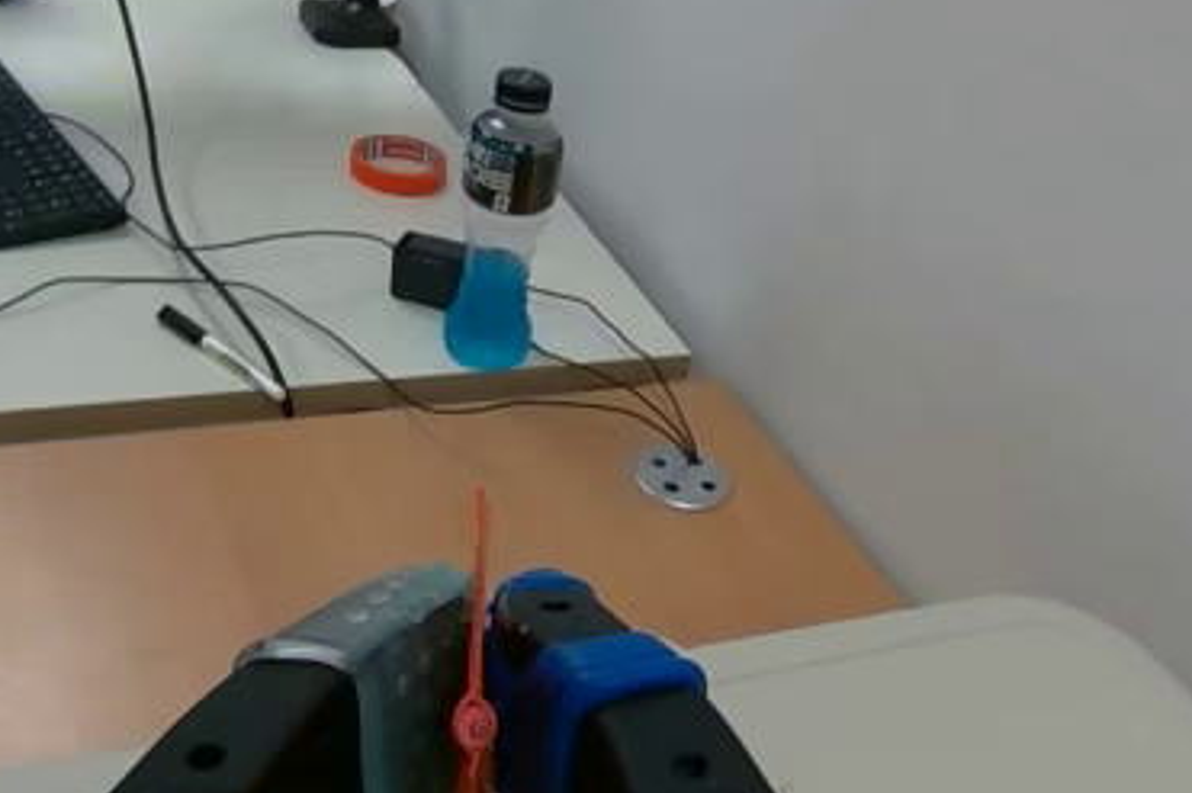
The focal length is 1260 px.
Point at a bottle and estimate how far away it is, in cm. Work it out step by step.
Position in the image: (512, 146)
Edge pixels: (485, 366), (527, 70)
Size in the image = √((527 - 485)² + (366 - 70)²) = 299 px
Actual size ≈ 22.6 cm
Depth = focal length · actual size / size in the image = 1260 · 22.6 / 299 = 95.2 cm
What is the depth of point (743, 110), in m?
0.973
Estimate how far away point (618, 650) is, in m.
0.106
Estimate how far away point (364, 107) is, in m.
1.303
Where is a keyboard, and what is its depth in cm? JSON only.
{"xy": [20, 181], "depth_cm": 104.0}
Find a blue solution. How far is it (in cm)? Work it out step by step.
Position in the image: (493, 309)
Edge pixels: (489, 248), (489, 370)
Size in the image = 370 - 248 = 122 px
Actual size ≈ 9.5 cm
Depth = focal length · actual size / size in the image = 1260 · 9.5 / 122 = 98.1 cm
